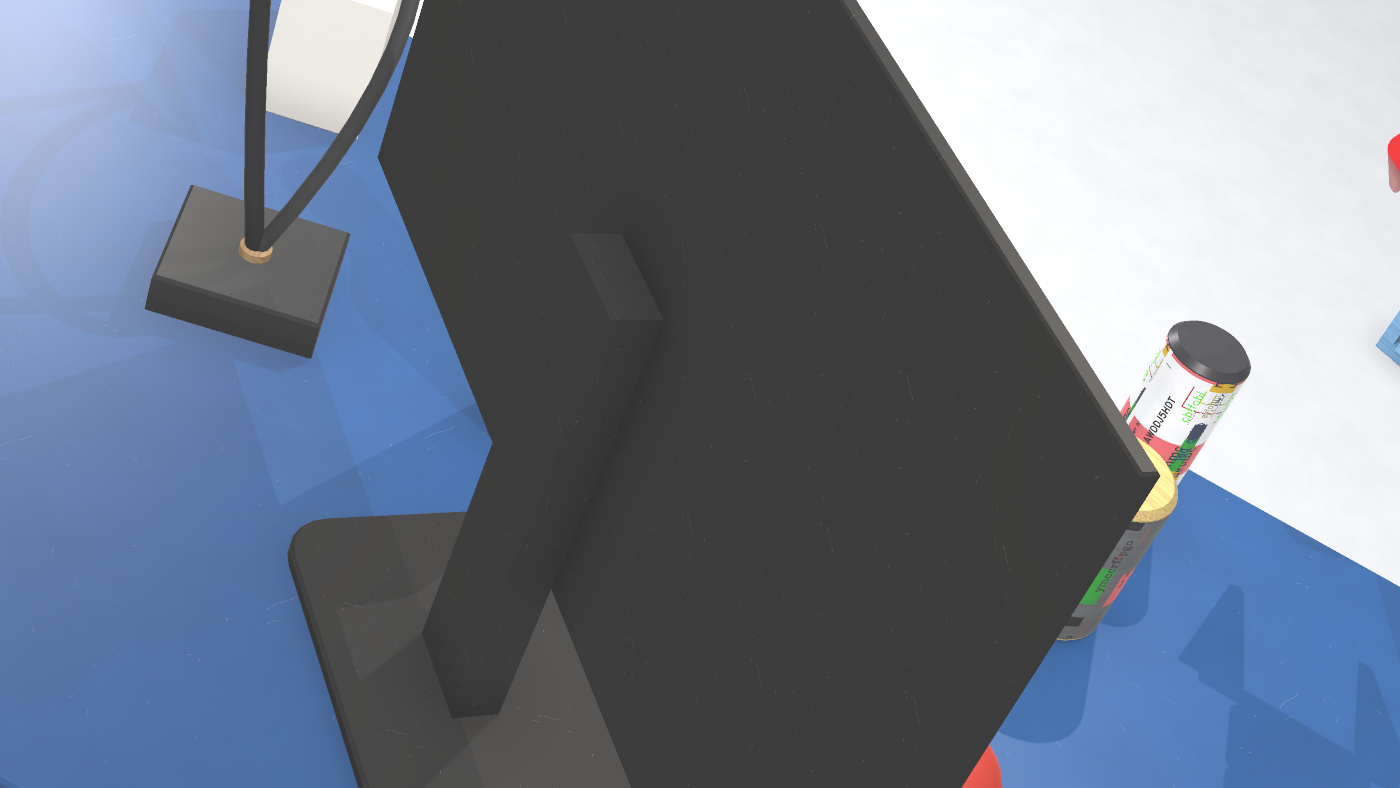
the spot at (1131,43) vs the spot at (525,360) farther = The spot at (1131,43).
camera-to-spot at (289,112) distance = 1.5 m.
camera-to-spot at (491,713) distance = 1.2 m.
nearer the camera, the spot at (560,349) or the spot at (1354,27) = The spot at (560,349).
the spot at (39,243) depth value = 1.3 m.
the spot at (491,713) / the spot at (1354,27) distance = 2.6 m.
